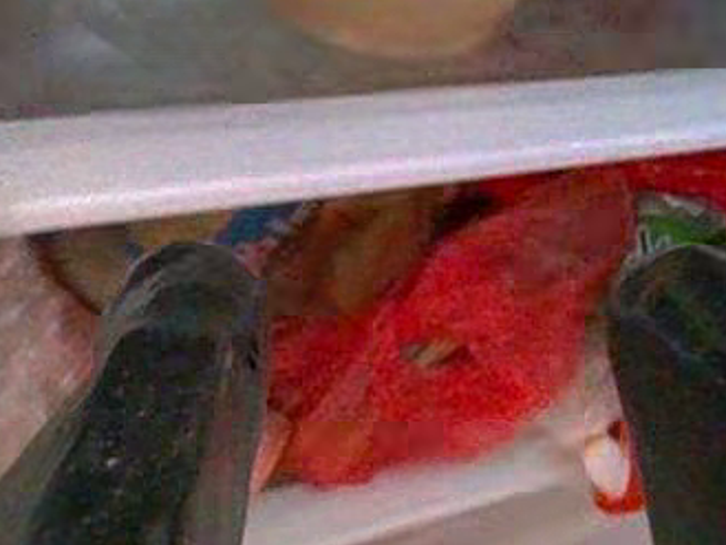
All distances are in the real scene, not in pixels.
how far is it point [332, 380] to point [718, 263]
=> 29.6 cm.
Camera-to-point [332, 380] range?
=> 38.3 cm.
Compute the depth of point [718, 263] in camera coordinates.
=> 9.5 cm.
What's the distance between point [490, 391] and point [402, 356]?
=> 4.1 cm.
Could you figure out which of point [402, 356] and point [413, 100] is farther away?
=> Point [402, 356].
